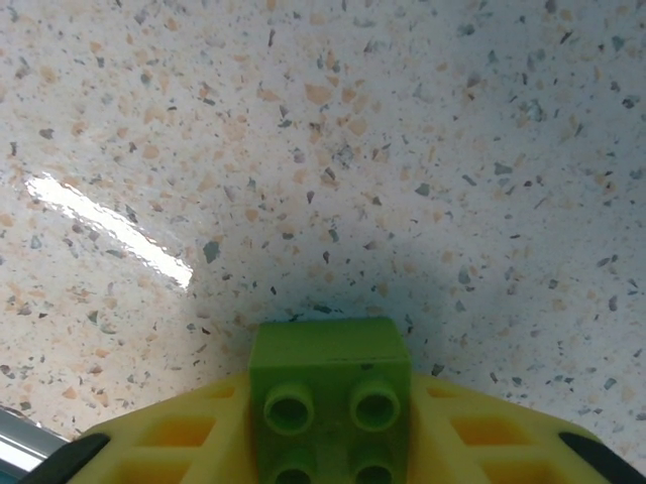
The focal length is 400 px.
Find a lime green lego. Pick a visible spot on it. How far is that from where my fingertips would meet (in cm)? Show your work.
Where the fingertips would meet: at (330, 392), depth ~ 9.3 cm
Lime green lego: at (330, 380), depth ~ 7.6 cm
Ahead = object depth - fingertip depth = 7.6 - 9.3 = -1.7 cm
Right of the fingertips ~ 0.0 cm
Down from the fingertips ~ -0.9 cm
Total distance = sqrt(ahead**2 + right**2 + down**2) = sqrt((-1.7)**2 + 0.0**2 + (-0.9)**2) = 1.9 cm
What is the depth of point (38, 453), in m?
0.10
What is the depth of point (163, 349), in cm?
9.4
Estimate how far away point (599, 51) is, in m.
0.08
